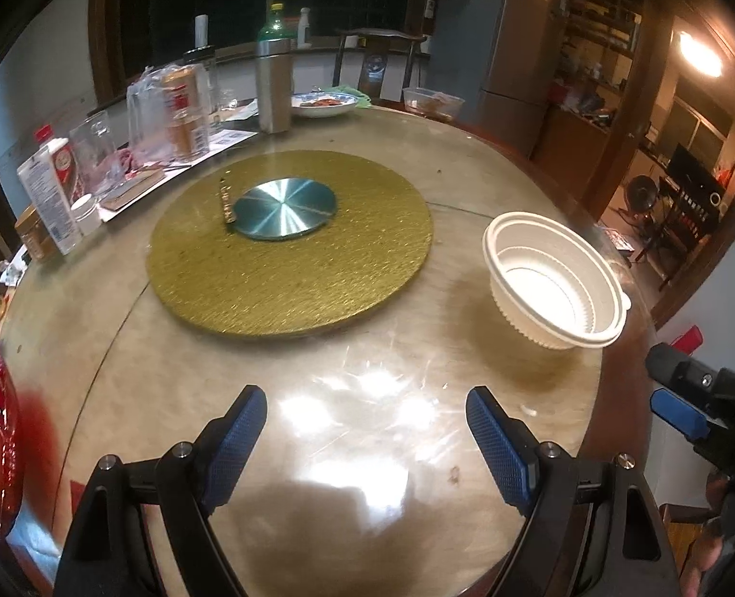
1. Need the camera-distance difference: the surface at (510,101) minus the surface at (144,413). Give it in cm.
The surface at (510,101) sits 97.7 cm further back.
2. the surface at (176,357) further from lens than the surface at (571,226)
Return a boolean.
False
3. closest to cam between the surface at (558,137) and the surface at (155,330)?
The closer one is the surface at (155,330).
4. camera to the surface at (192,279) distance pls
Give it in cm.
Depth: 23.5 cm.
